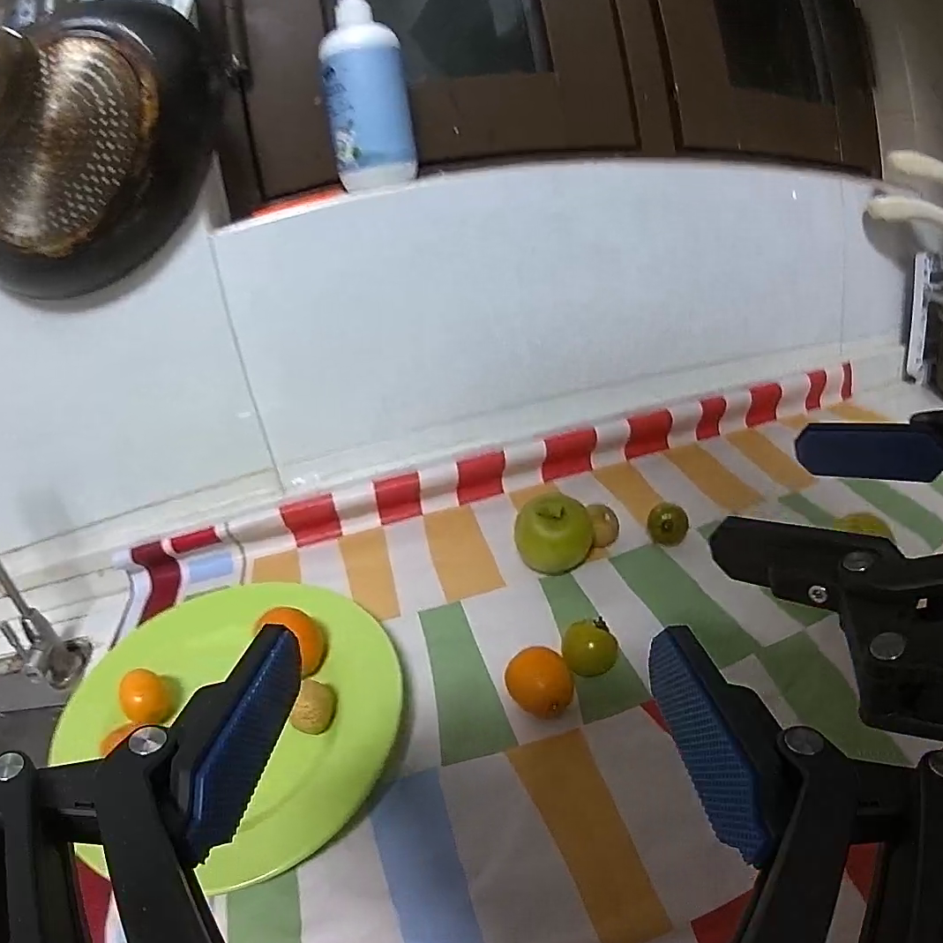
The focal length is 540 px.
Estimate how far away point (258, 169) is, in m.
0.356
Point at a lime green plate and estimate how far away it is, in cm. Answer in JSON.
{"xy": [316, 782], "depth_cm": 21.3}
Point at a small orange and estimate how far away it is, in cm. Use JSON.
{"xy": [536, 675], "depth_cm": 23.8}
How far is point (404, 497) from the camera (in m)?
0.415
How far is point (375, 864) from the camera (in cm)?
18.5
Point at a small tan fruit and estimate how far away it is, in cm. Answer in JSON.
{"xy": [316, 703], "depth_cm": 24.3}
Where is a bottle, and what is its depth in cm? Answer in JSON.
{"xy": [360, 57], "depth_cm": 28.1}
